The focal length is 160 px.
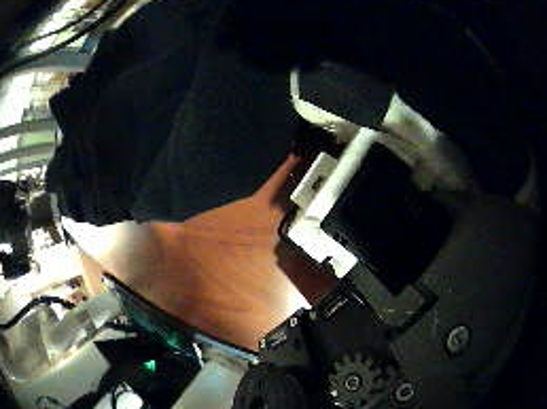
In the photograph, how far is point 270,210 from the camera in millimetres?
98

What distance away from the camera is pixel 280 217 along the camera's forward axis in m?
0.097

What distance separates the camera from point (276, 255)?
0.102 meters

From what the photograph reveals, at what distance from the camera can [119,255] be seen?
0.536 ft

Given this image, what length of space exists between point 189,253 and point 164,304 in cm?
11.0

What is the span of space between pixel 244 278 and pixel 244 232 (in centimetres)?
3.8

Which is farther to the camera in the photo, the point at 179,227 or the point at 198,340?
the point at 198,340

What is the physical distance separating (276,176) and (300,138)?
25 mm

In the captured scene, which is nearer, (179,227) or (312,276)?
(312,276)

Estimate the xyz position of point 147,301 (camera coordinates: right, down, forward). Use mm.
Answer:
(-308, 241, 274)

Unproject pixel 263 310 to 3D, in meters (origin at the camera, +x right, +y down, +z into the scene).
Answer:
(-0.005, 0.084, 0.111)

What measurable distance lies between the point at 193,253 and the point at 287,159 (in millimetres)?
104

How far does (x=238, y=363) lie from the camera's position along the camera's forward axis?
0.195 m

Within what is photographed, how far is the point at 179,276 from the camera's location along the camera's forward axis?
13.1 cm

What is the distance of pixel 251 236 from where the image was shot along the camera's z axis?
0.104 metres

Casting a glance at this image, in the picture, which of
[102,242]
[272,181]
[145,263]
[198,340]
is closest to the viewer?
[272,181]

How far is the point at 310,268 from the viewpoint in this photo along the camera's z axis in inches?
3.84

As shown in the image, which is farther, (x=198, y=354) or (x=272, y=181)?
(x=198, y=354)

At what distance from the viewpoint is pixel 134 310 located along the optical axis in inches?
11.34

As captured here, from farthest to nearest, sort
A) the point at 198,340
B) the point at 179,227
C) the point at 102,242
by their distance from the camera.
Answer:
the point at 198,340
the point at 102,242
the point at 179,227

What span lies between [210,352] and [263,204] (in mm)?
320

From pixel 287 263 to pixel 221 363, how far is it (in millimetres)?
284

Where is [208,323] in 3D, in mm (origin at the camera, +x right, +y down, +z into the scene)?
(-65, 125, 132)
